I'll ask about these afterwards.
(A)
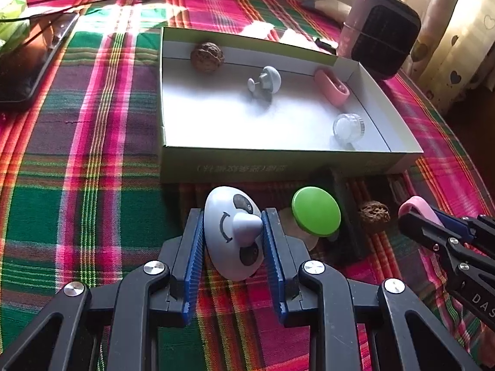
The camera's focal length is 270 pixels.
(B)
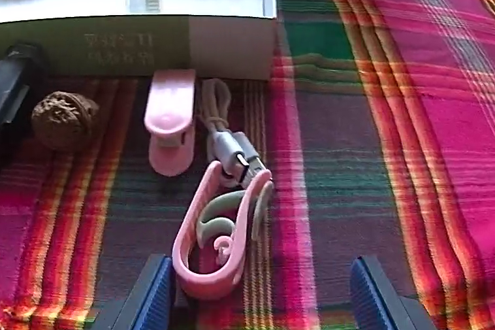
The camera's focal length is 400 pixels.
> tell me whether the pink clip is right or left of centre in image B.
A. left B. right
A
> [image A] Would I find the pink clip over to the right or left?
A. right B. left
A
